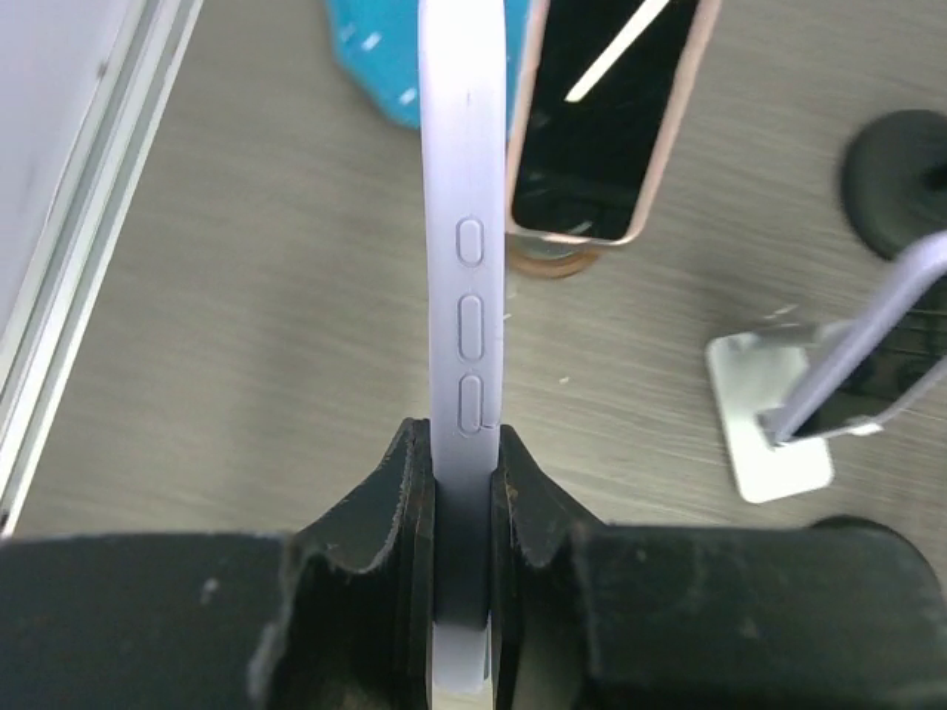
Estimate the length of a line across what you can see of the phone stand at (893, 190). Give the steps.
Actual size ≈ 10.2 cm
Opposite edges: (893, 113), (893, 258)
Apparent size = 258 - 113 = 145 px
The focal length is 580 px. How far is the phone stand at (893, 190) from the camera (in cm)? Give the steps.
Depth = focal length × actual size / apparent size = 580 × 10.2 / 145 = 40.8 cm
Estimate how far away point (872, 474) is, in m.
0.394
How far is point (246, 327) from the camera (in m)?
0.357
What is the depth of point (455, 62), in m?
0.075
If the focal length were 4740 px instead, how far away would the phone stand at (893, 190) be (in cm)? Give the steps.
Depth = focal length × actual size / apparent size = 4740 × 10.2 / 145 = 333.4 cm
